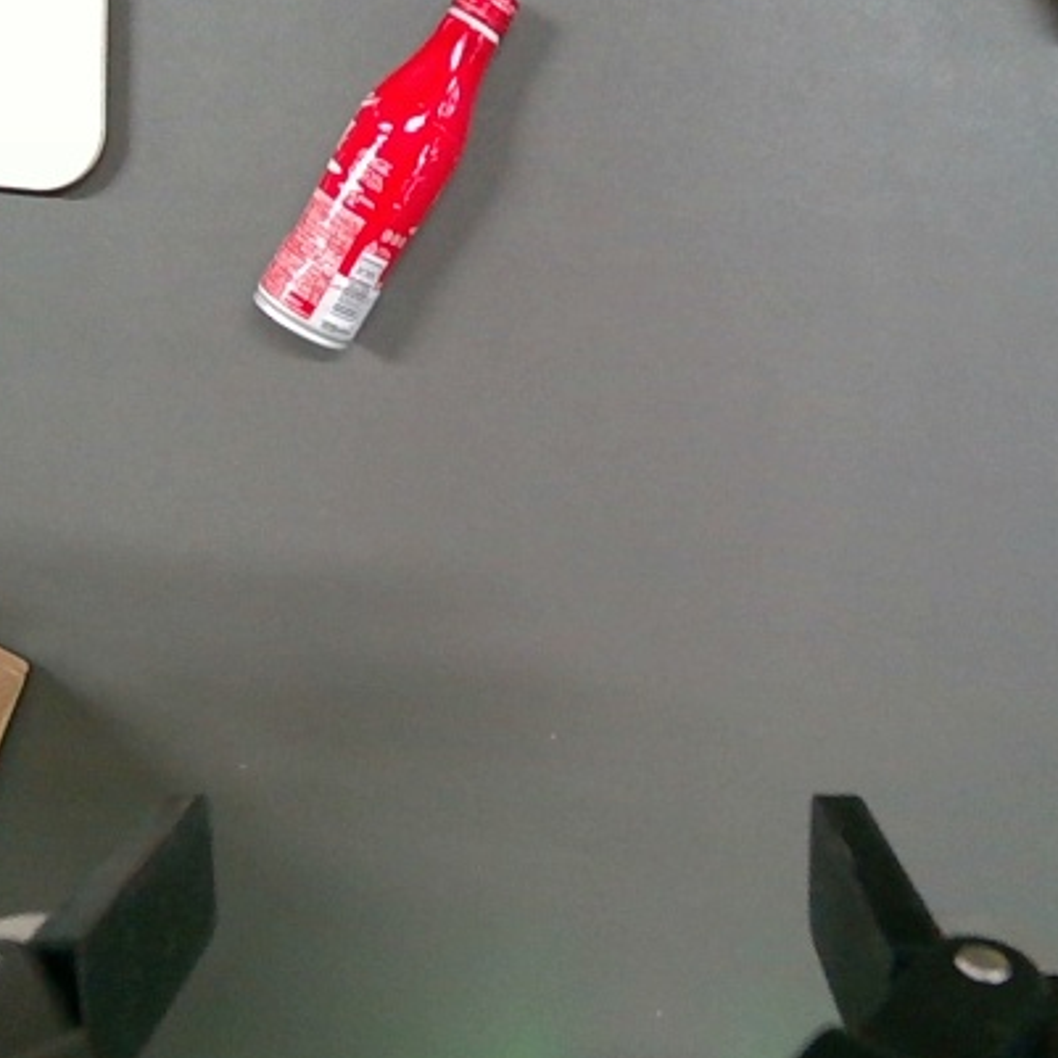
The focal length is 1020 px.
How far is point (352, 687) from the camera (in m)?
0.56
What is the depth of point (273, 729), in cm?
57.1
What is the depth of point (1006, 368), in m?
0.51
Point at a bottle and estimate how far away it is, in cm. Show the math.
Pixel: (402, 146)
Edge pixels: (349, 130), (443, 184)
Apparent size = √((443 − 349)² + (184 − 130)²) = 108 px
True size ≈ 4.9 cm
Depth = focal length × true size ÷ apparent size = 1020 × 4.9 ÷ 108 = 46.3 cm
